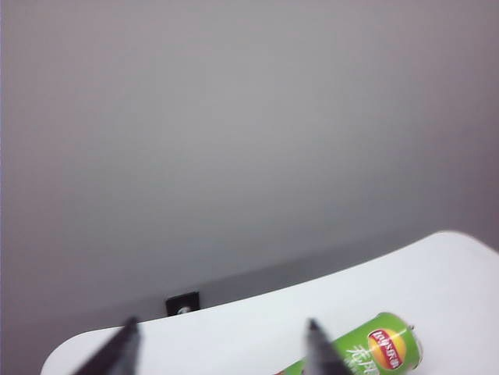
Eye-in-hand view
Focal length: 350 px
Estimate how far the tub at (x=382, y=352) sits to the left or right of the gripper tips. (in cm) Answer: It comes to 14.0 cm to the right.
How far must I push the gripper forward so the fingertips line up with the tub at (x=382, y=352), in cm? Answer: Estimated 18.1 cm.
